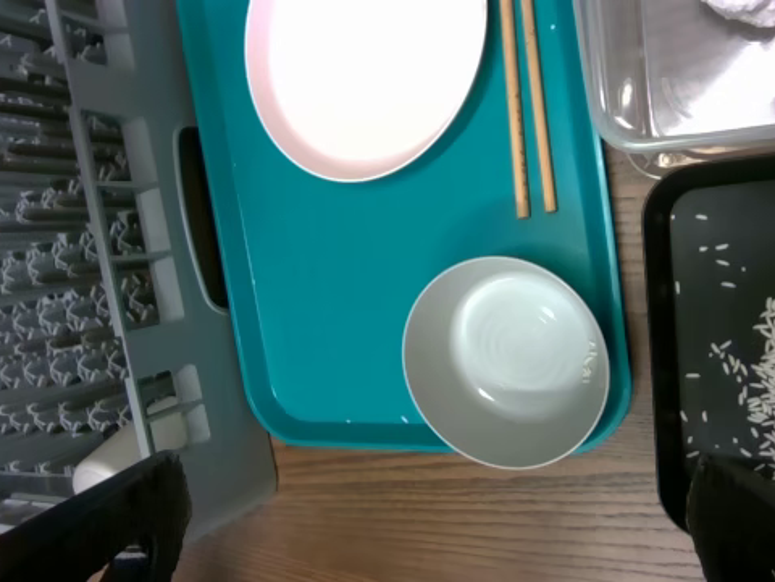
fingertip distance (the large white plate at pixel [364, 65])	32.4cm
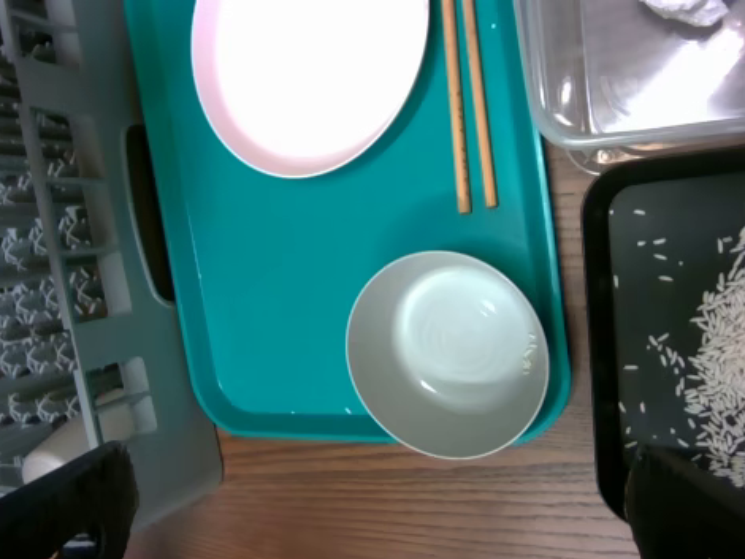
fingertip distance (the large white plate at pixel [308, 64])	32.4cm
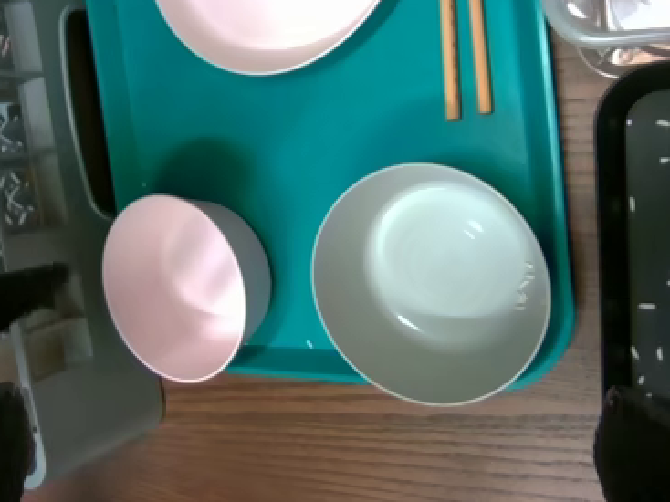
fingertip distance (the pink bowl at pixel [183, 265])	34.0cm
